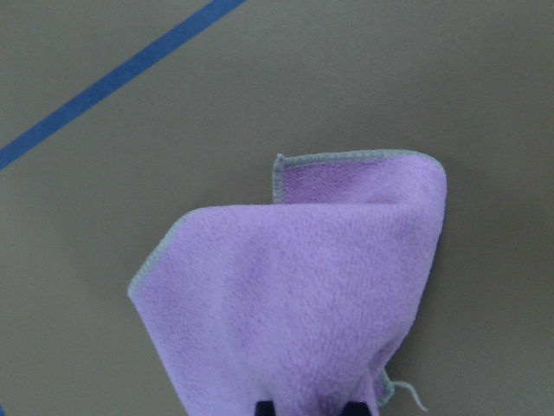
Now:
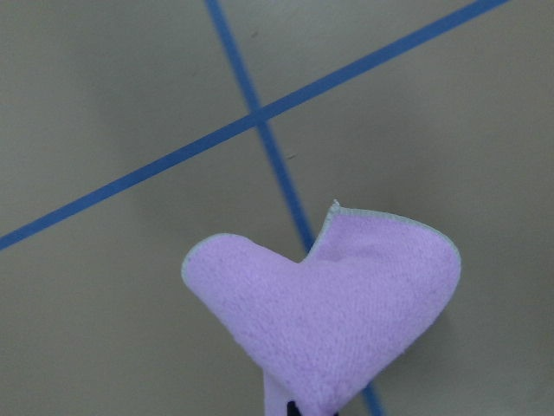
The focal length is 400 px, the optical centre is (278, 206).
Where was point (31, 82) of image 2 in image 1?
out of view
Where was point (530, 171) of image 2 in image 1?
out of view
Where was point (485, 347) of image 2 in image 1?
out of view
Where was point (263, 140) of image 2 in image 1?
out of view
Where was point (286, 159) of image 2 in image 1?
out of view
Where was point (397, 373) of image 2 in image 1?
out of view
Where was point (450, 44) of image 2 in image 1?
out of view
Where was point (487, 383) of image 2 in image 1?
out of view
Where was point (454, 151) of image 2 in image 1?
out of view
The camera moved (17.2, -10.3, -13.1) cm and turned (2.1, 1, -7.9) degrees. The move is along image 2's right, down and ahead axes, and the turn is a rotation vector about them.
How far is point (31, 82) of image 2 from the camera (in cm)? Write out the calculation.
Same point in image 1: out of view, so can't triangulate
Depth ≈ 33.9 cm
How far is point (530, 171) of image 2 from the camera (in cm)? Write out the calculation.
Same point in image 1: out of view, so can't triangulate
Depth ≈ 28.4 cm
